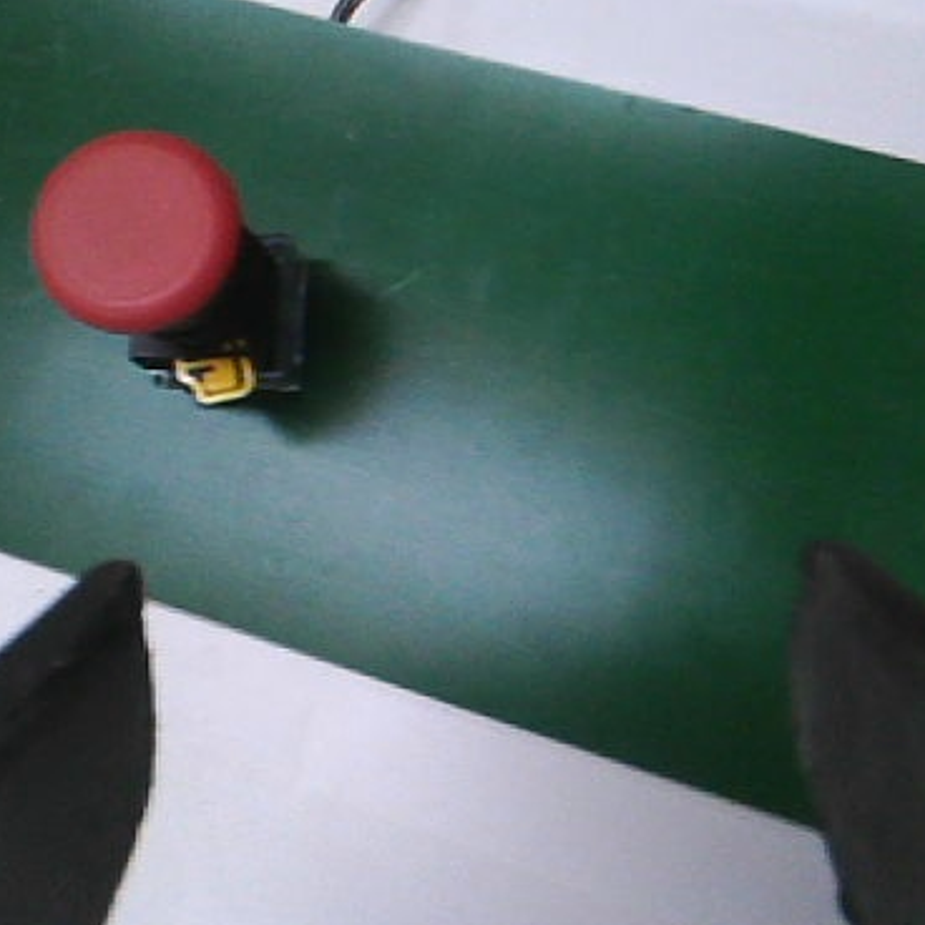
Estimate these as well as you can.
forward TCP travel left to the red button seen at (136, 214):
10.6 cm
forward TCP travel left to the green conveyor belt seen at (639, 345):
16.1 cm
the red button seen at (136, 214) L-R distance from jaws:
5.9 cm left
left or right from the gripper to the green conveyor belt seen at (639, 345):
right
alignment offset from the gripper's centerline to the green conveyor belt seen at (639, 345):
3.6 cm right, 3.5 cm down
